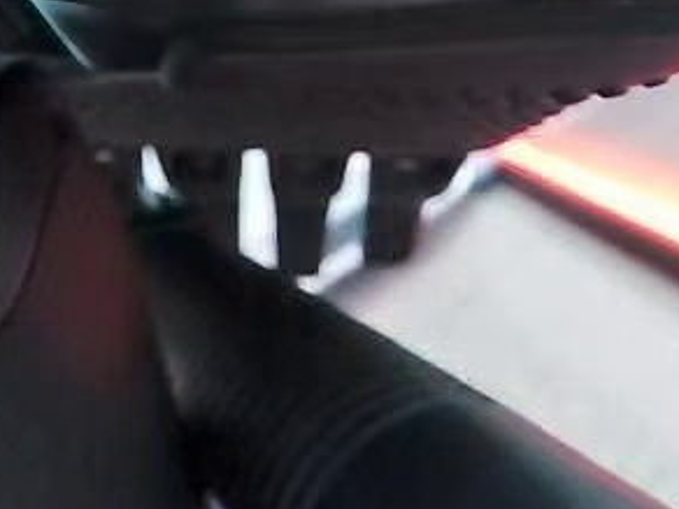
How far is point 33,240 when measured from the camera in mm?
59

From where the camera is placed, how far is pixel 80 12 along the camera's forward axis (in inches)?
2.45

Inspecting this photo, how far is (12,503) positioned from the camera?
59 mm

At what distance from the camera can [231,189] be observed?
116 mm

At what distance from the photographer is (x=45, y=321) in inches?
2.35

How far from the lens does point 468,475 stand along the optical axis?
66 mm

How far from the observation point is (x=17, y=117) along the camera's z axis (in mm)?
61

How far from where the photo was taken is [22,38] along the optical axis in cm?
6.3

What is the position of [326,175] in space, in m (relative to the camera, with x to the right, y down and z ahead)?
(-0.002, -0.012, 0.116)

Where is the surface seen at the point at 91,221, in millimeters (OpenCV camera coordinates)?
(-24, -3, 67)

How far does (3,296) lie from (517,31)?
0.051 meters

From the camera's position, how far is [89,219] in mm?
66

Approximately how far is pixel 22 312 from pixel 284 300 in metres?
0.039

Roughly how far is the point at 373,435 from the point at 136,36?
1.74 inches

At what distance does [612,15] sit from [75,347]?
0.056 m

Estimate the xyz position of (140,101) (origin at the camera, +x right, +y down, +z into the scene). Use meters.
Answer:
(-0.022, -0.017, 0.078)
